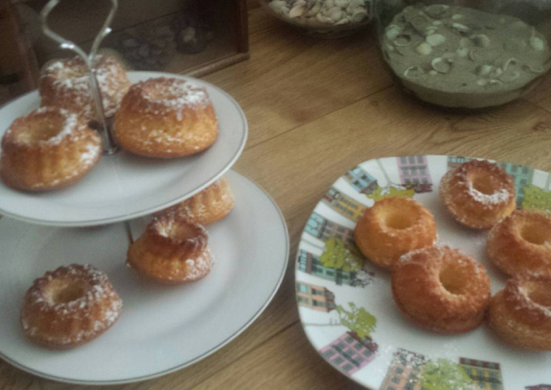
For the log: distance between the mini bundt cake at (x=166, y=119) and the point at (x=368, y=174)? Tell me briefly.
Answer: Looks like 9.8 inches.
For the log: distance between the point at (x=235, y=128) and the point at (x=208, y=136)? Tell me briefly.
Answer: Looks like 1.0 inches.
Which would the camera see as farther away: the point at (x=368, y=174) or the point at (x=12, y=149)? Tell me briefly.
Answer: The point at (x=368, y=174) is deeper.
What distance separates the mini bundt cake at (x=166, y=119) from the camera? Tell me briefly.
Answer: It's 23.4 inches away.
